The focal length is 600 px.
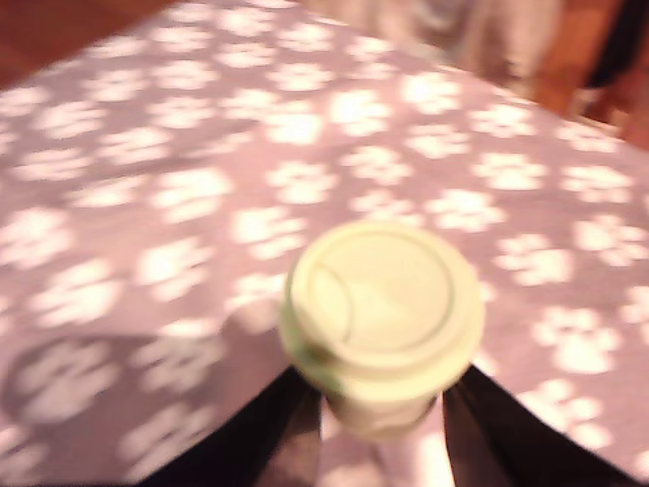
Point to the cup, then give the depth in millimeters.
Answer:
(383, 361), 91 millimeters

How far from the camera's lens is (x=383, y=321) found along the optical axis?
0.314 feet

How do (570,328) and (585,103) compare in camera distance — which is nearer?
(570,328)

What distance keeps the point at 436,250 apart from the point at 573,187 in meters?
0.235

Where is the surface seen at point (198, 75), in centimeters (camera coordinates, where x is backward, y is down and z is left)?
(-38.5, -10.6, 7.9)

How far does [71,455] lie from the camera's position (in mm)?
217

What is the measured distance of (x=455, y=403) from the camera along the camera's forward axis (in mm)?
105

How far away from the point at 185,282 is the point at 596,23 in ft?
1.217

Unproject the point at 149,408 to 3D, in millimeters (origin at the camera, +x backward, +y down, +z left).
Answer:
(-229, 61, 65)

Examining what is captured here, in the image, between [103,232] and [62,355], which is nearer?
[62,355]

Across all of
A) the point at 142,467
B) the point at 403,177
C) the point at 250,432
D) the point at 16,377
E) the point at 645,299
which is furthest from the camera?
the point at 403,177

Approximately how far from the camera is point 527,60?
0.488m

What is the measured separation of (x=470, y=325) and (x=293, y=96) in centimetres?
29.1

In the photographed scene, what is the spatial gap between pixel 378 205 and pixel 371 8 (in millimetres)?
364

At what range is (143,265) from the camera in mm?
275

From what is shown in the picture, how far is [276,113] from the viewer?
338mm

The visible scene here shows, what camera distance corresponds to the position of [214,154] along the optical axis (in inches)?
12.26

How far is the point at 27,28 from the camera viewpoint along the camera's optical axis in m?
0.430
